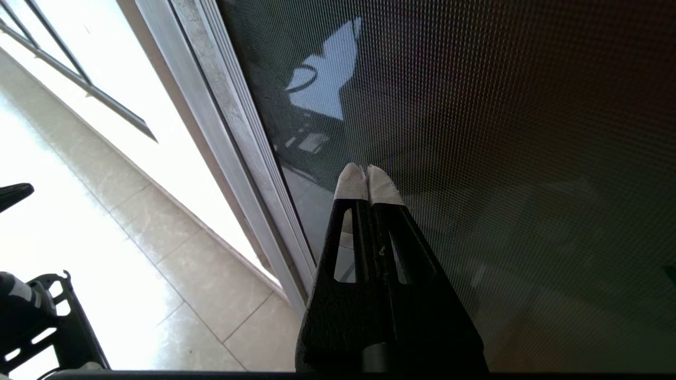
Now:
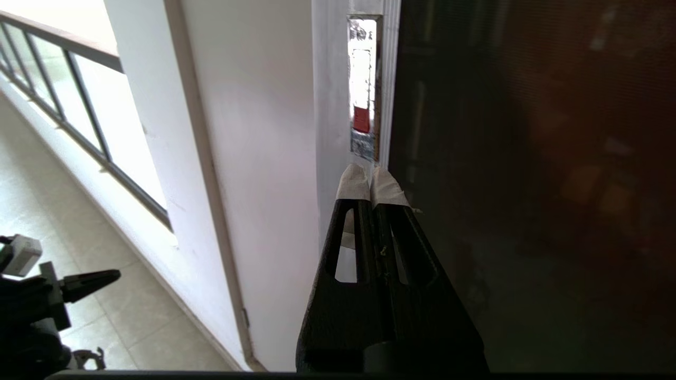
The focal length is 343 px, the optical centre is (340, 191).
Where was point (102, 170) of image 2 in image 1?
[87, 95]
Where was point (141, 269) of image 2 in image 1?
[154, 192]
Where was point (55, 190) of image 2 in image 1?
[58, 126]
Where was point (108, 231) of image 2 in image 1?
[116, 159]
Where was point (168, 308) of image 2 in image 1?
[186, 225]
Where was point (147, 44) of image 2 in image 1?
out of view
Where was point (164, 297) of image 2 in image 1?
[180, 215]
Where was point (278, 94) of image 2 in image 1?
out of view
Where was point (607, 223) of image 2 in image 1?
out of view
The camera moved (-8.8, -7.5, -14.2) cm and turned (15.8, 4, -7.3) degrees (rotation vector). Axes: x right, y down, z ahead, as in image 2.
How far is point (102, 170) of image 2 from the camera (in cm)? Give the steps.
Match in image 1: (87, 95)
Lens distortion: small
Corrected for the turn = (87, 95) rotated by (-15.8, -4, 7.3) degrees = (71, 157)
Shift in x = 71 - 102 = -31 px
Pixels from centre = 71 - 340 = -269 px
Depth = (focal length * move right - pixels from centre * move ahead) / shift = (343 * (-8.8) - (-269) * (-14.2)) / (-31) = (-3018.4 - 3819.8) / (-31) = -6838.2 / (-31) = 220.6 cm
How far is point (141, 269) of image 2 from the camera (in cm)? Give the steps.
Match in image 1: (154, 192)
Lens distortion: small
Corrected for the turn = (154, 192) rotated by (-15.8, -4, 7.3) degrees = (111, 263)
Shift in x = 111 - 141 = -30 px
Pixels from centre = 111 - 340 = -229 px
Depth = (focal length * move right - pixels from centre * move ahead) / shift = (343 * (-8.8) - (-229) * (-14.2)) / (-30) = (-3018.4 - 3251.8) / (-30) = -6270.2 / (-30) = 209.0 cm
